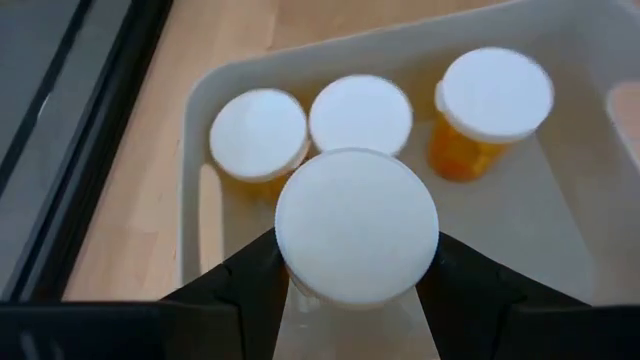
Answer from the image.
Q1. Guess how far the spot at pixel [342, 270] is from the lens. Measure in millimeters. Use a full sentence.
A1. In camera coordinates, the spot at pixel [342, 270] has a depth of 84 mm.

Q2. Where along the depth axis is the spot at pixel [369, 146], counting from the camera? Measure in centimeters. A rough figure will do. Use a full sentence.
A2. The range from the camera to the spot at pixel [369, 146] is 14 cm.

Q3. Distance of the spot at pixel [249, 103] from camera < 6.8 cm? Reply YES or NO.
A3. NO.

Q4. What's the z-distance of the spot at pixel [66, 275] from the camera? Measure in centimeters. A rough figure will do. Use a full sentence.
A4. The estimated depth of the spot at pixel [66, 275] from the camera is 20 cm.

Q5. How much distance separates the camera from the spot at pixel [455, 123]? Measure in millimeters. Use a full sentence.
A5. Along the camera's viewing axis, the spot at pixel [455, 123] is 135 mm out.

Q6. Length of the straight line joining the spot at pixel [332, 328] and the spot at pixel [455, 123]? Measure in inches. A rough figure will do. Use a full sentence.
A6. A string stretched from the spot at pixel [332, 328] to the spot at pixel [455, 123] would measure 5 in.

